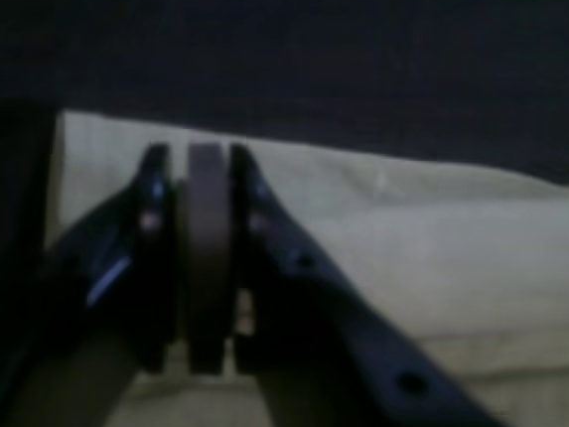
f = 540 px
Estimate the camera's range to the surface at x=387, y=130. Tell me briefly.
Around 0.250 m.
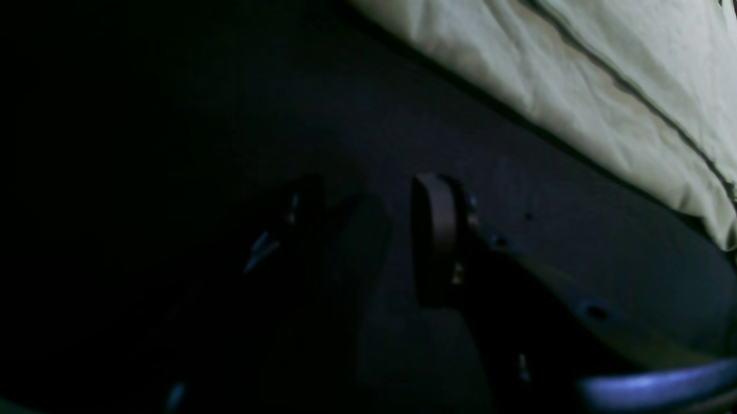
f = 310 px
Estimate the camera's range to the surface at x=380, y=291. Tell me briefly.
Around 0.128 m.
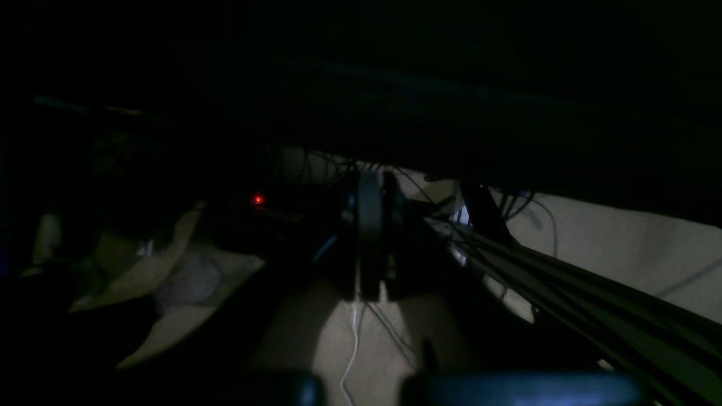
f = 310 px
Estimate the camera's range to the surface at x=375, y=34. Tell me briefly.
Around 0.107 m.
